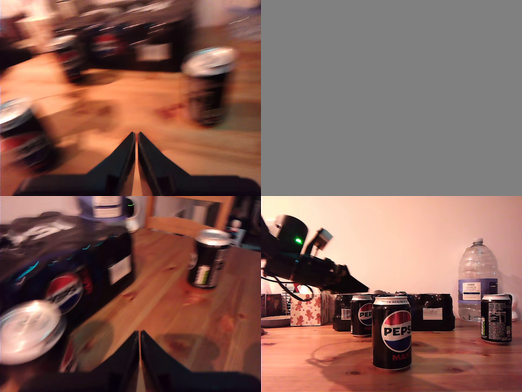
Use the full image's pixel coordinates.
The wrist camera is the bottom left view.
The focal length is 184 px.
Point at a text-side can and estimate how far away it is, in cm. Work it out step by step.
Position in the image: (208, 259)
Edges: (202, 288), (215, 229)
Size in pixels = √((215 - 202)² + (288 - 229)²) = 60 px
True size ≈ 11.8 cm
Distance from the camera = focal length × true size / size in pixels = 184 × 11.8 / 60 = 36.2 cm
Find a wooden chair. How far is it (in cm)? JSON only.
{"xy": [183, 223], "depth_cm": 74.3}
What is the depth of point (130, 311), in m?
0.35
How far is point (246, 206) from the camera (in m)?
2.46
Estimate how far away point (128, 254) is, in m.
0.37
